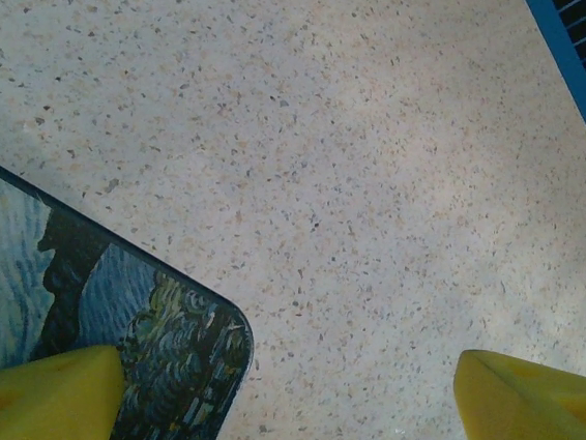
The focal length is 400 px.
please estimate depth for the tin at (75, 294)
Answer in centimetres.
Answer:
around 9.3 centimetres
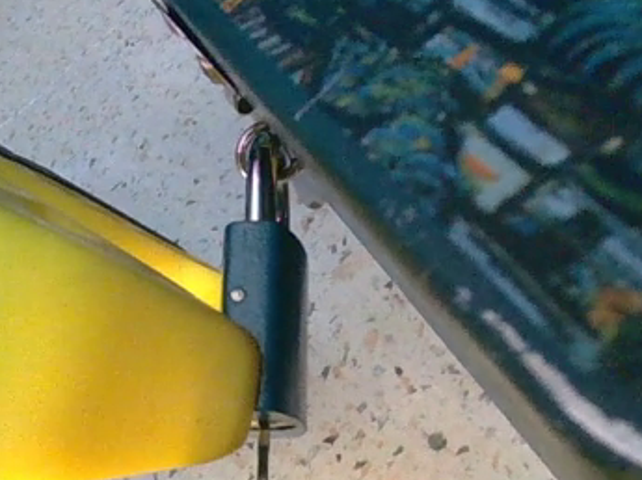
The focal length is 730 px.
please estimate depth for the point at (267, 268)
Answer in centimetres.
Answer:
around 9.2 centimetres
